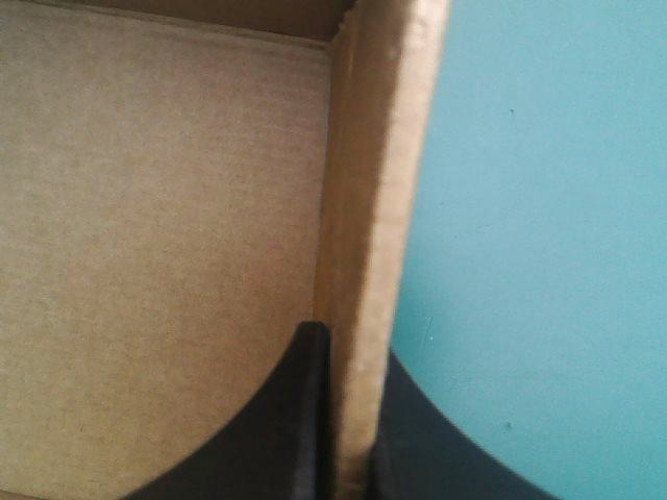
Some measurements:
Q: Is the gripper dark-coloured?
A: Yes, it's black or dark grey.
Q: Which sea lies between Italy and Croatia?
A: The Adriatic Sea lies between Italy and Croatia.
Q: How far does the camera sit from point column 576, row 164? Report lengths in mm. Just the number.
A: 290
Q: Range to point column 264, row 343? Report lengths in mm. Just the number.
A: 176
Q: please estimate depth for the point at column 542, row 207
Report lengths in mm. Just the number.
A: 289
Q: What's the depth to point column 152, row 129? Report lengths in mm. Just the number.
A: 166
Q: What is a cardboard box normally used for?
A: Storing or shipping things.
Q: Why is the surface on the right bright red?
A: It isn't red; it's teal.
